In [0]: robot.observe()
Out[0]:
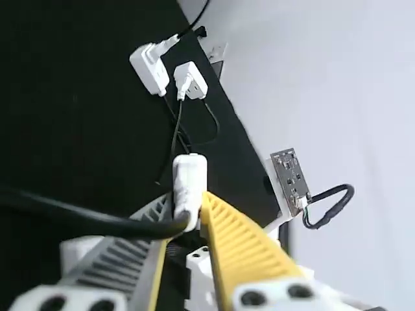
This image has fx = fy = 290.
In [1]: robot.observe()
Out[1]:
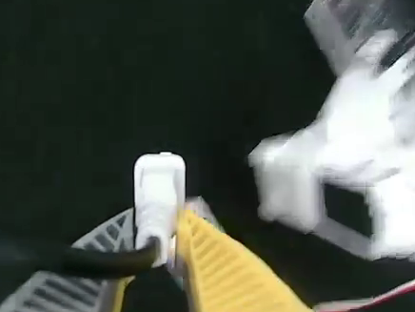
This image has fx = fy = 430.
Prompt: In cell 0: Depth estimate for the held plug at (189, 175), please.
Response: About 4.7 inches.

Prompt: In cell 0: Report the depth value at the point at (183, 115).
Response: About 14.8 inches.

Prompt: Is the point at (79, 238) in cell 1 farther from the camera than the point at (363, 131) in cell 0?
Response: No.

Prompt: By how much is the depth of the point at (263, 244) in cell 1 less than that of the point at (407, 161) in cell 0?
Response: 15.9 inches.

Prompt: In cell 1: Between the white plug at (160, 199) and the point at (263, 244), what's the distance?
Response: About 8.1 inches.

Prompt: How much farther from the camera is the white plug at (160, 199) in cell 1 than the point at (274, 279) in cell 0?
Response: 1.7 inches.

